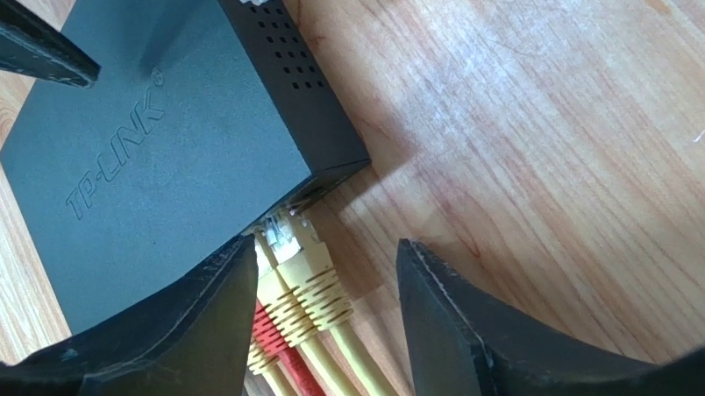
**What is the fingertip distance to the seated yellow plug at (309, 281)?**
About 1.4 centimetres from the seated yellow plug at (309, 281).

